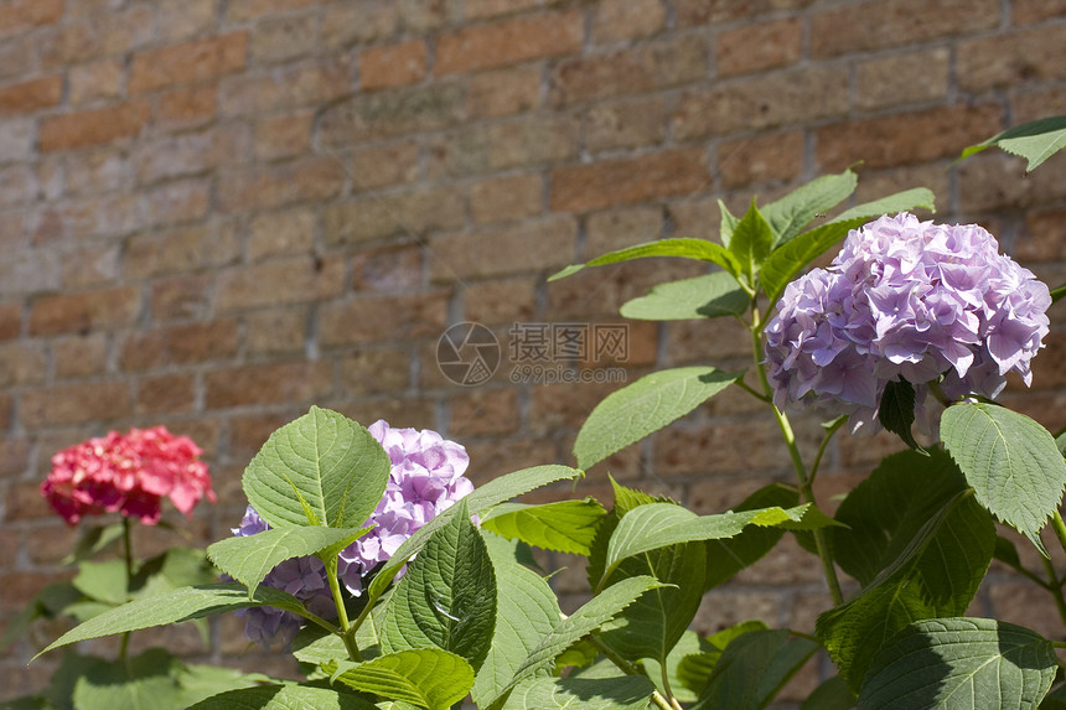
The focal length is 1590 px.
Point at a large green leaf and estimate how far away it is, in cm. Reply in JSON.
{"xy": [176, 610], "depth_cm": 84.9}
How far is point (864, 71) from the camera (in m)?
1.706
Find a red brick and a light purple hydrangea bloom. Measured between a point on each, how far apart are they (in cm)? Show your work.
Red brick: at (905, 136), depth ≈ 167.5 cm
Light purple hydrangea bloom: at (904, 320), depth ≈ 90.8 cm
Offset across the image ≈ 27.7 cm
Depth offset = 167.5 − 90.8 = 76.7 cm
Straight-line distance = √(offset across the image² + depth offset²) = √(27.7² + 76.7²) = 81.5 cm
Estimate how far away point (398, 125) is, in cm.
195.1
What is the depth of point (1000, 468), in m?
0.883
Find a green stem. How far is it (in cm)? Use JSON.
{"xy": [796, 462], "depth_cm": 103.1}
